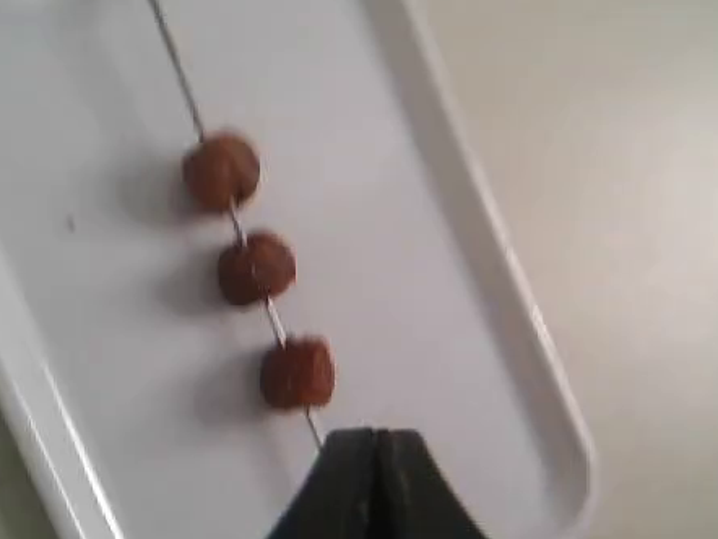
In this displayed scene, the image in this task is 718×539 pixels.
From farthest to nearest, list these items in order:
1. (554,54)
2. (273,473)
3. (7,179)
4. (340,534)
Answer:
(554,54), (273,473), (7,179), (340,534)

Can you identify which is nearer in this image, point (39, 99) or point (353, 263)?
point (39, 99)

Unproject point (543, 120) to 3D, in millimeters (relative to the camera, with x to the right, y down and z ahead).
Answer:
(79, -64, 343)

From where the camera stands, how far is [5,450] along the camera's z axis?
0.802 feet

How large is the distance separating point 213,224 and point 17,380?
3.10 inches

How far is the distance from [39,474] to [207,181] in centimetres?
10.5

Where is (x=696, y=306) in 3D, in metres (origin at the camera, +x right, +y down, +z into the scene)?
(0.155, 0.017, 0.368)

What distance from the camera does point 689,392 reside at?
14.14 inches

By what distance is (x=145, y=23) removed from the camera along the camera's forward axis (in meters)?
0.272

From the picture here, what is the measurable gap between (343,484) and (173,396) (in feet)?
0.587

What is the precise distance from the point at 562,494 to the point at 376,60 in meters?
0.187

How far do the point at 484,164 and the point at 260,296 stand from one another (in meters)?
0.113

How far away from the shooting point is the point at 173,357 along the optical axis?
0.871 feet

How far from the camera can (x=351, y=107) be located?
0.302m

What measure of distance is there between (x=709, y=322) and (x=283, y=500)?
21.8cm

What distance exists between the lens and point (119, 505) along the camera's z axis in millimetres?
253

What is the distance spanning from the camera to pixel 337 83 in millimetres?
301

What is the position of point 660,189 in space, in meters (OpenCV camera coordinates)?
(0.139, -0.037, 0.367)

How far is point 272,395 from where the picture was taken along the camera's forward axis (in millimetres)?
272

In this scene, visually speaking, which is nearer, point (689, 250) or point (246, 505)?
point (246, 505)

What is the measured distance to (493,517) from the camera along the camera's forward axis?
1.006ft

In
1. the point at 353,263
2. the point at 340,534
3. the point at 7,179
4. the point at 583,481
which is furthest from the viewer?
the point at 583,481

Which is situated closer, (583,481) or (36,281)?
(36,281)
